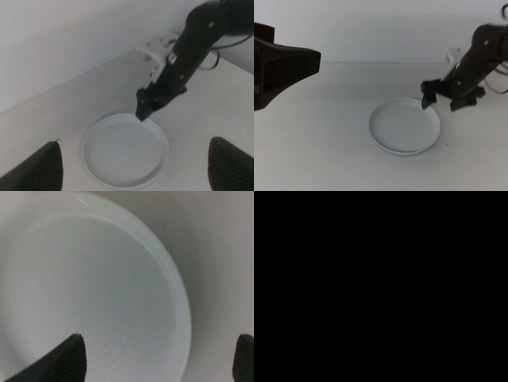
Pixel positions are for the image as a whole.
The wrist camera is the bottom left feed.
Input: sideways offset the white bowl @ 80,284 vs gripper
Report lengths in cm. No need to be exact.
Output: 6 cm left
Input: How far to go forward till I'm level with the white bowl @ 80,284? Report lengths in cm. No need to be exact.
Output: approx. 9 cm
